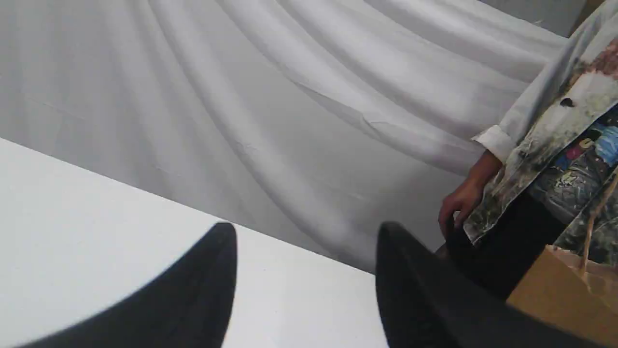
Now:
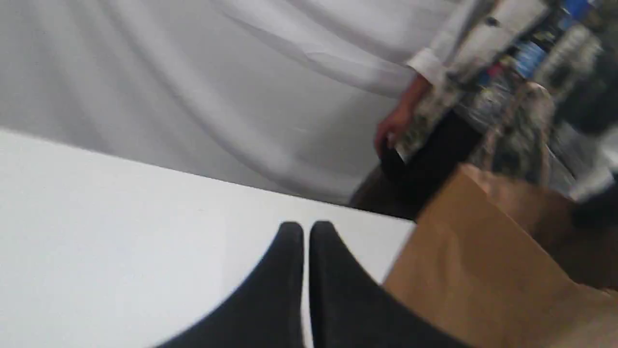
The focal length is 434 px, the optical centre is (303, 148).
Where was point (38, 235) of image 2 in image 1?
[107, 281]
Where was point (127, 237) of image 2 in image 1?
hidden
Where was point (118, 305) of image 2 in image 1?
out of view
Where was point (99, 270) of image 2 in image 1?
hidden
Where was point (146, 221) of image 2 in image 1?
hidden
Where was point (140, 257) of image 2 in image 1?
hidden
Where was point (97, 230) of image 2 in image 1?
hidden
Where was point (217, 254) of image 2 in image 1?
[273, 319]
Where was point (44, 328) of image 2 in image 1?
out of view
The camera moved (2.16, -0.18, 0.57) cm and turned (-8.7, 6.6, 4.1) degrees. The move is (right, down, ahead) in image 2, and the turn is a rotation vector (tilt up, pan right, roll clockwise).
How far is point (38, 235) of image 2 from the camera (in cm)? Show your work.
Same point in image 1: (107, 281)
Lens distortion: small
Without the rotation = (107, 281) rotated by (8.7, -6.6, -4.1) degrees = (60, 233)
Shift in x = 60 − 38 = 22 px
Pixels from centre = 60 − 303 = -243 px
Depth = (focal length × move right − pixels from centre × move ahead) / shift = (434 × 2.16 − (-243) × 0.57) / 22 = (937.44 − (-138.51)) / 22 = 1075.95 / 22 = 48.9 cm
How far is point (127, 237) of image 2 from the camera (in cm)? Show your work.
Same point in image 1: hidden, so can't triangulate
Depth by eye ≈ 55.0 cm
